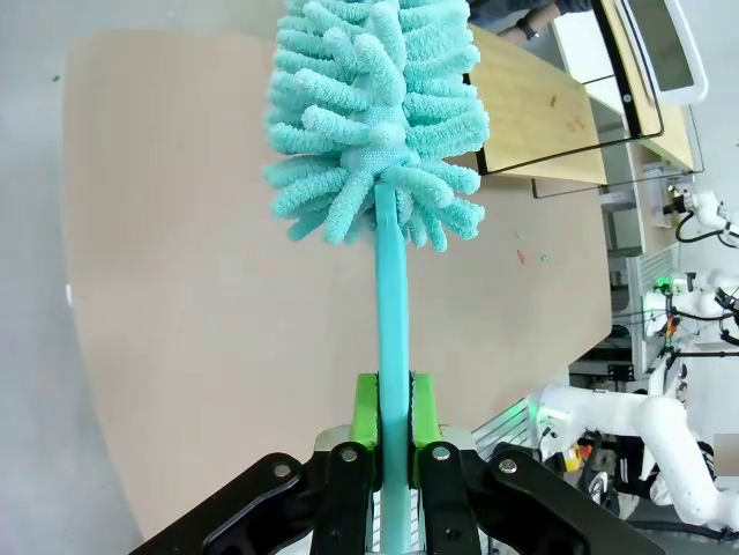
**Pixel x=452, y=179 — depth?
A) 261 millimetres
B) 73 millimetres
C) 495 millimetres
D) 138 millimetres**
D)

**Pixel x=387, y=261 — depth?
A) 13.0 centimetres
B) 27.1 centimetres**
A)

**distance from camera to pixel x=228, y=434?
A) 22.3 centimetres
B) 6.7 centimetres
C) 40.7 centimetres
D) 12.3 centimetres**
C)

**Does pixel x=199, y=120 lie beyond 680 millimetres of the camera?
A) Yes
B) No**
B)

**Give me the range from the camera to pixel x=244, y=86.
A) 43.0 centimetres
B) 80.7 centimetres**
A)

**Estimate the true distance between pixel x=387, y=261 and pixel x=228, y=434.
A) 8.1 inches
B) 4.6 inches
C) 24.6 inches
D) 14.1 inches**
D)

